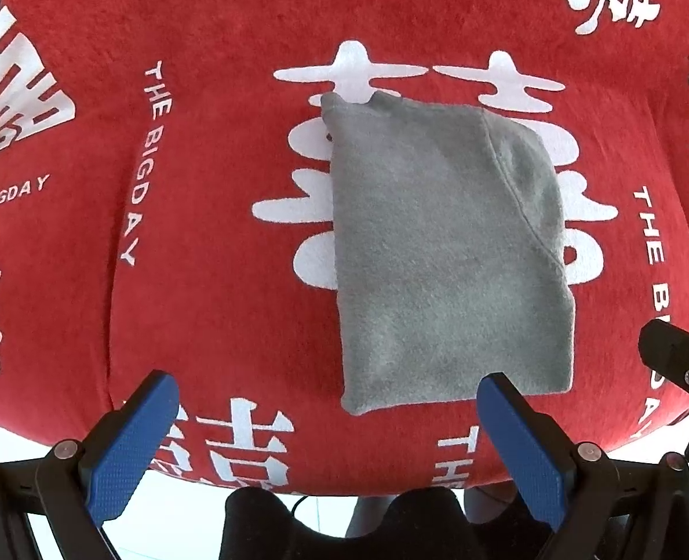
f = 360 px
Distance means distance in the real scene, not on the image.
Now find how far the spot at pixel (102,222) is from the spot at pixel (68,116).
24.1 centimetres
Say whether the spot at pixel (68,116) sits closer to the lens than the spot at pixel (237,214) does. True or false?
false
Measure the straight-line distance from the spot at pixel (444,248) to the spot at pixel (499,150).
11.7 centimetres
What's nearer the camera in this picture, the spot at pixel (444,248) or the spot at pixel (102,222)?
the spot at pixel (444,248)
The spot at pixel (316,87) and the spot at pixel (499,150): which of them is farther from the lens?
the spot at pixel (316,87)
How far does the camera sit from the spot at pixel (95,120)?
41.5 centimetres
